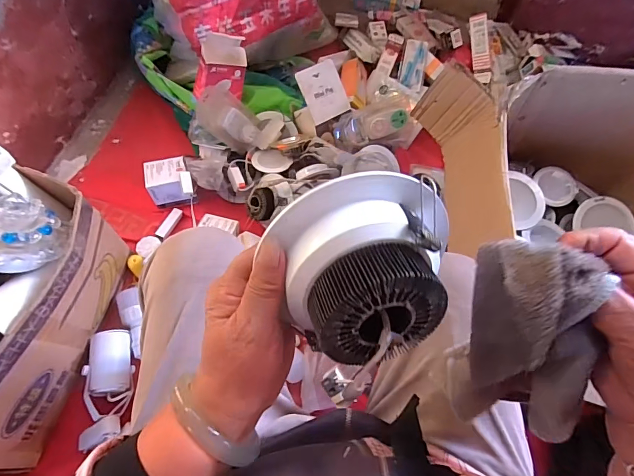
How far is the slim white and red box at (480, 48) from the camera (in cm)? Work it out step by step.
Endpoints: (477, 14), (483, 84)
True size: about 20.1 cm
Size in pixels = sqrt((483 - 477)^2 + (84 - 14)^2) = 70 px
Focal length: about 390 px
Depth = focal length * true size / size in pixels = 390 * 20.1 / 70 = 112.0 cm
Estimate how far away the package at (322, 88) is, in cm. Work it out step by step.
Endpoints: (312, 65), (334, 117)
True size: about 13.3 cm
Size in pixels = sqrt((334 - 312)^2 + (117 - 65)^2) = 56 px
Depth = focal length * true size / size in pixels = 390 * 13.3 / 56 = 92.6 cm
